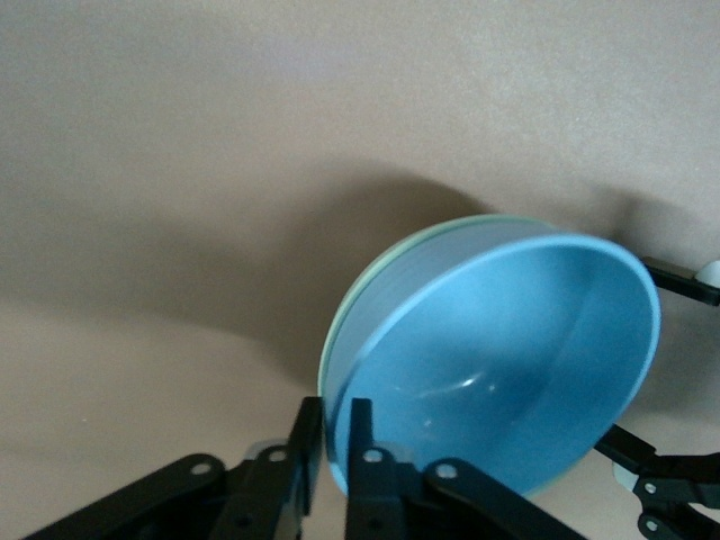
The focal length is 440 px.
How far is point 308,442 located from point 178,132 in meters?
0.134

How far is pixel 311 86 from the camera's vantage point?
175 mm

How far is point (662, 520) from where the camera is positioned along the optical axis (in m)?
0.217

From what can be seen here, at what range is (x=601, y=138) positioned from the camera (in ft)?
0.635

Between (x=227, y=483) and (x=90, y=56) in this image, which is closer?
(x=227, y=483)

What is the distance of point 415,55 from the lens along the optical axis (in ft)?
0.567

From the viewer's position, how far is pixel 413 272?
0.137 m

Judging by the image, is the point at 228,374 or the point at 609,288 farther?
the point at 228,374

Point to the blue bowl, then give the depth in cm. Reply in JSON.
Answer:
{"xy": [506, 360], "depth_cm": 20.4}

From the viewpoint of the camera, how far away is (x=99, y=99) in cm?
17.1

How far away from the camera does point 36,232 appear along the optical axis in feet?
0.631

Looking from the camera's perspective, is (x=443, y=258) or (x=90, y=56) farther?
(x=90, y=56)

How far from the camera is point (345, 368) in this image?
13.2 cm

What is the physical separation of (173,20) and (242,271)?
105mm

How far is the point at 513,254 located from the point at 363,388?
0.085 meters

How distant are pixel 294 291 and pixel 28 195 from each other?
121mm

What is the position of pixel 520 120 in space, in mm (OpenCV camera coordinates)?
(67, -66, 186)

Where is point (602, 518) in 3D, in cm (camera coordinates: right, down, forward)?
(17.5, 17.8, 31.6)
